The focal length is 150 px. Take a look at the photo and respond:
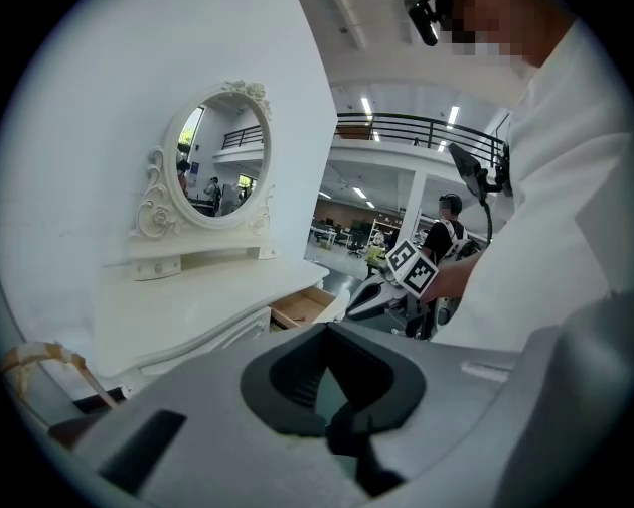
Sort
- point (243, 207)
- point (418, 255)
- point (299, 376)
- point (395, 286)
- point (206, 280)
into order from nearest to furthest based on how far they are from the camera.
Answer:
point (299, 376) < point (418, 255) < point (395, 286) < point (206, 280) < point (243, 207)

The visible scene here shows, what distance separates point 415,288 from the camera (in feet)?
0.78

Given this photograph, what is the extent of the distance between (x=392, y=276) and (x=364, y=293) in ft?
0.24

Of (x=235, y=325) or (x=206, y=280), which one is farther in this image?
(x=206, y=280)

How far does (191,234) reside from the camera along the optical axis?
1.838 ft

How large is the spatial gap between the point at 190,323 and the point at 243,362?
0.40 metres

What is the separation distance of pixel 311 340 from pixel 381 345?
0.137 ft

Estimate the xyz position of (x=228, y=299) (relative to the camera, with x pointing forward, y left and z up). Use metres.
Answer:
(0.452, 0.291, -0.152)

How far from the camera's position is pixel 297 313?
68.0 centimetres

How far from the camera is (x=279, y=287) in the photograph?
635 mm

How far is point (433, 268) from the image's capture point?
0.23 m

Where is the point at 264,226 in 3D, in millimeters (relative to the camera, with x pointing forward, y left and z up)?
(920, 334, 174)

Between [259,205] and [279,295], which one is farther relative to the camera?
[259,205]

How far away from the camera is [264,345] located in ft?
0.24

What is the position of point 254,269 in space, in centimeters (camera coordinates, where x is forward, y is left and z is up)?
(72.0, 31.2, -7.8)

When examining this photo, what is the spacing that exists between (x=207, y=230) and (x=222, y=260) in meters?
0.17

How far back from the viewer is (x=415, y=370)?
0.157 feet

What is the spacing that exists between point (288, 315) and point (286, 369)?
0.64m

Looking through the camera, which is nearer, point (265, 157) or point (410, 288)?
point (410, 288)

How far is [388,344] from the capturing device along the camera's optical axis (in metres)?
0.07

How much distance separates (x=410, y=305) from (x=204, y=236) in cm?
81.5

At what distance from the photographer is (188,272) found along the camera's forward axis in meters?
0.50

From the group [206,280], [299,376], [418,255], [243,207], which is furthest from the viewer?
[243,207]
